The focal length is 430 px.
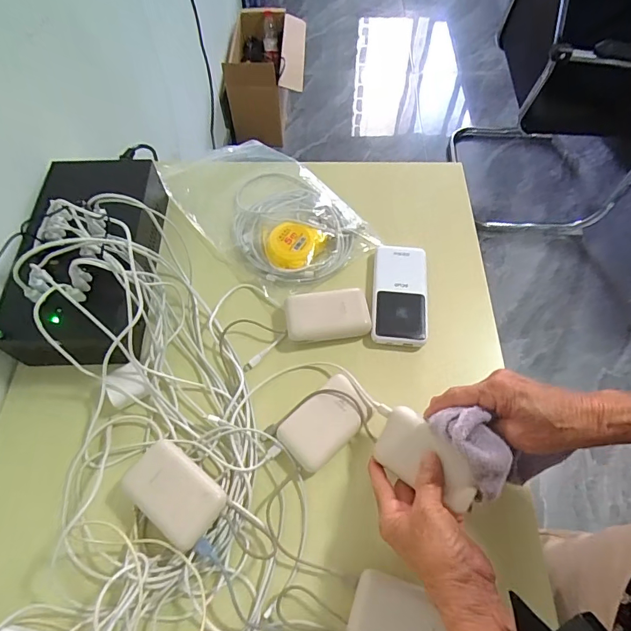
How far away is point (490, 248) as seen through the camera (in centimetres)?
149.9

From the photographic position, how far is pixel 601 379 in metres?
1.275

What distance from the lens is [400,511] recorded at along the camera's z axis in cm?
38.1

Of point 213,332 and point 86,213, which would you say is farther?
point 213,332

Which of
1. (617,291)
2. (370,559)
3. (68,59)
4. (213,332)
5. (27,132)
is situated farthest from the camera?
(617,291)

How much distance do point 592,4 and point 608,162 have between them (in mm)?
844

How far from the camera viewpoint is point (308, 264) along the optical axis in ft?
1.862

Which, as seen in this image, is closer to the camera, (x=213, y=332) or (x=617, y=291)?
(x=213, y=332)

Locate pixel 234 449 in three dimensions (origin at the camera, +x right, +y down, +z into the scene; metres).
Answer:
(-0.088, 0.146, 0.469)

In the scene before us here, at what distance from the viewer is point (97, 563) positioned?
1.405ft

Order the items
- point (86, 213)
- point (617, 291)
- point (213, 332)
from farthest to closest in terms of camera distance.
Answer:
point (617, 291) → point (213, 332) → point (86, 213)

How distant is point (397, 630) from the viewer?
38.0 centimetres

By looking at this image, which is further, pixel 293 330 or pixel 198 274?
pixel 198 274

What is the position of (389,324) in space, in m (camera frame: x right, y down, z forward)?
(0.091, 0.012, 0.532)

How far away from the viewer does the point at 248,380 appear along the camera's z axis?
52.4 cm

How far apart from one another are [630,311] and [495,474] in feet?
4.379

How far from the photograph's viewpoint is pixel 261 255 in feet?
1.926

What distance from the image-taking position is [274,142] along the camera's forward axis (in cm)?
196.2

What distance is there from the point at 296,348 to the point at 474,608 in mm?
318

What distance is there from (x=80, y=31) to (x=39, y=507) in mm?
1088

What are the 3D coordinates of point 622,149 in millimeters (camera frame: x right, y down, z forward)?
(915, -495, 1280)

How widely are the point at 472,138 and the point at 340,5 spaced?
1274 mm

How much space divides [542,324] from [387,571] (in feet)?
3.908
